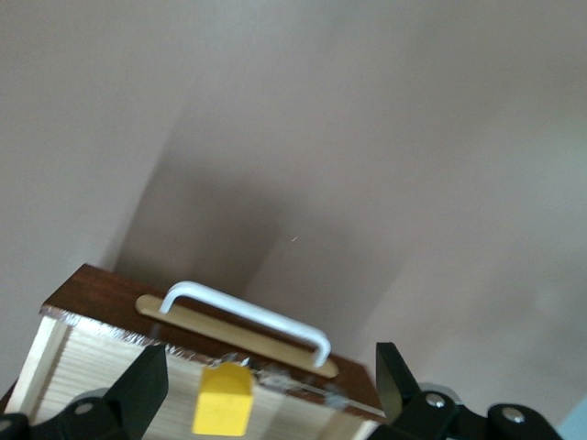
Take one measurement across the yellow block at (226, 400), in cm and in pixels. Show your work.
Real size ≈ 5.1 cm
Edges: (197, 395), (251, 405)
Size in pixels = sqrt((251 - 197)^2 + (405 - 395)^2) = 55 px
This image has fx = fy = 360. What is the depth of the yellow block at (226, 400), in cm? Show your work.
Distance = focal length * real size / size in pixels = 360 * 5.1 / 55 = 33.4 cm
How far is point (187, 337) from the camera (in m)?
0.301
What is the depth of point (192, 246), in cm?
45.1
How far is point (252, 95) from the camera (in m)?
0.399
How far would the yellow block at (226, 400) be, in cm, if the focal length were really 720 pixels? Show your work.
Distance = focal length * real size / size in pixels = 720 * 5.1 / 55 = 66.8 cm
